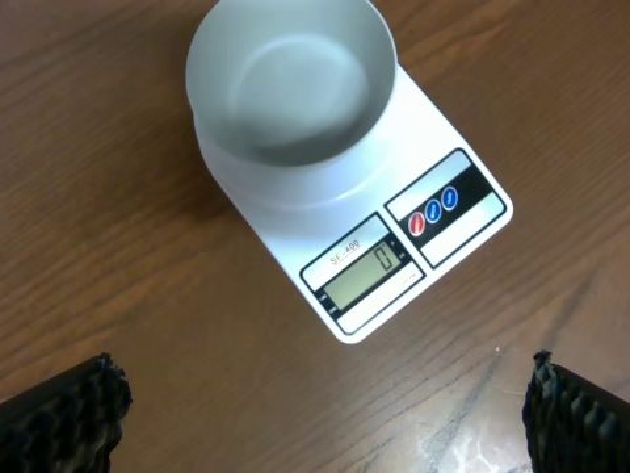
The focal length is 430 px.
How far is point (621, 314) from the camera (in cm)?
29.1
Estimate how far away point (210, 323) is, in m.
0.302
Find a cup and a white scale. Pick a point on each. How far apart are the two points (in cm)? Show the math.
Cup: at (292, 67), depth ≈ 28.3 cm
White scale: at (368, 221), depth ≈ 28.6 cm
Offset across the image ≈ 11.4 cm
Depth offset = 28.6 - 28.3 = 0.3 cm
Distance = sqrt(offset across the image^2 + depth offset^2) = sqrt(11.4^2 + 0.3^2) = 11.4 cm
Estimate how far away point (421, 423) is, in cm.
28.7
